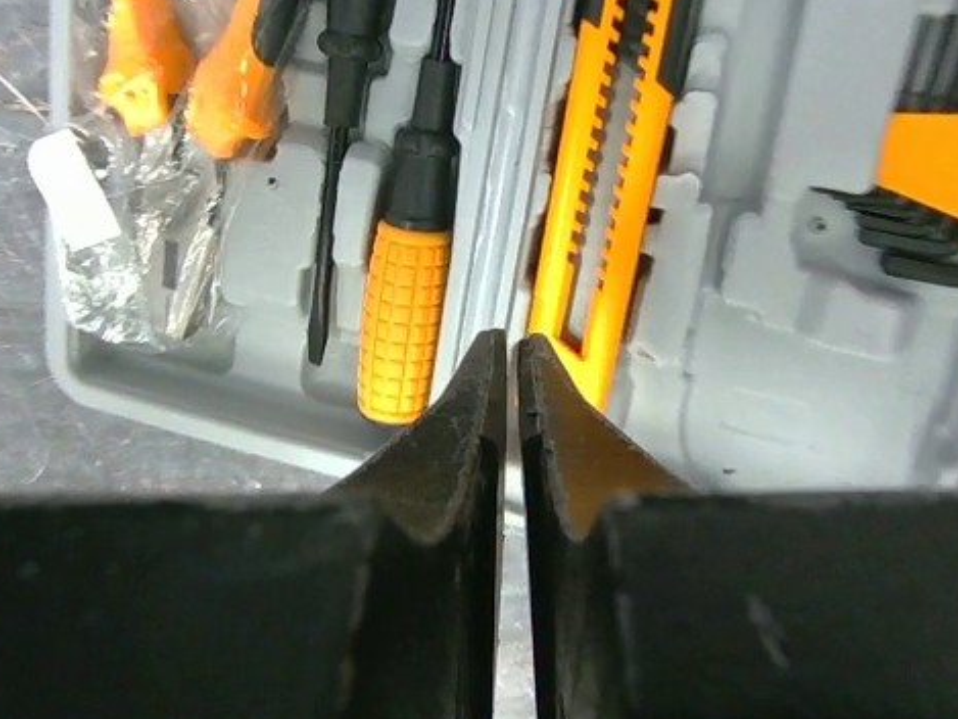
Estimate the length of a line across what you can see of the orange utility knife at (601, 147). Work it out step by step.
True span ~ 2.3 cm
Edges: (561, 141), (659, 156)
Span in pixels = sqrt((659 - 561)**2 + (156 - 141)**2) = 99 px
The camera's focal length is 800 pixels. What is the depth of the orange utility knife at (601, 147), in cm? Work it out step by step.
Depth = focal length * true span / span in pixels = 800 * 2.3 / 99 = 18.6 cm
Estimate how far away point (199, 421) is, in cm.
22.5
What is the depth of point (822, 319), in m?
0.19
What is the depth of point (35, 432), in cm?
26.7
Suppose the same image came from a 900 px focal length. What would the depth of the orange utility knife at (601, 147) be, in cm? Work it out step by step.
Depth = focal length * true span / span in pixels = 900 * 2.3 / 99 = 20.9 cm
